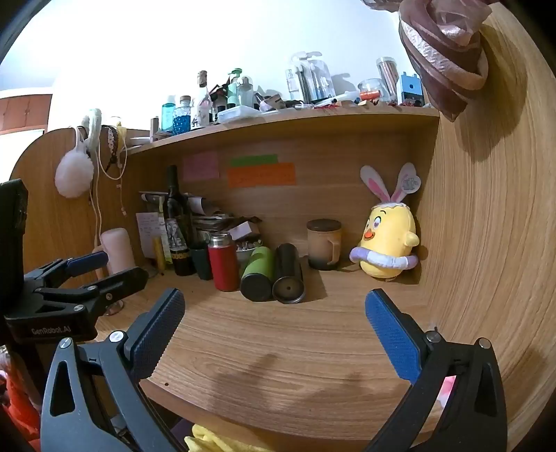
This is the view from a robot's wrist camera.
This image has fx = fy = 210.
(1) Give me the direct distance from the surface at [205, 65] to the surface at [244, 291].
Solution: 74.8cm
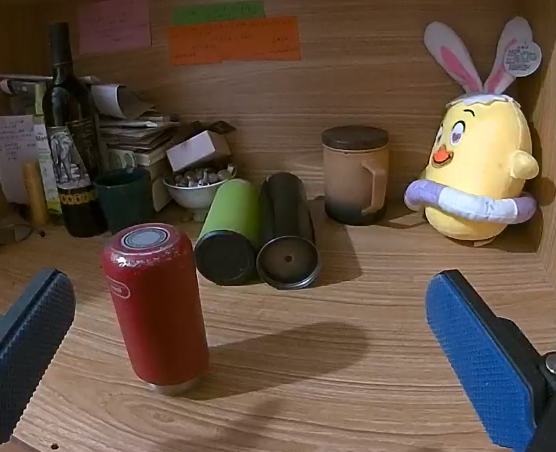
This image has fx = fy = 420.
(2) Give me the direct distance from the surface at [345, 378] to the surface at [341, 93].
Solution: 40.0cm
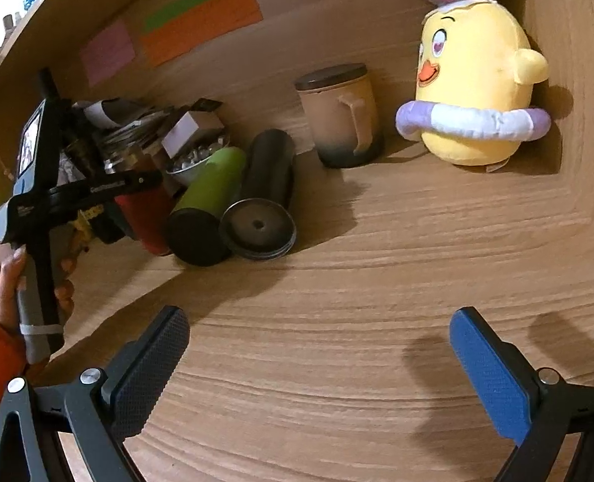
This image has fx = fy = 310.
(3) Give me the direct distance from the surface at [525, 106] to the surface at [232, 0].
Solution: 39.0cm
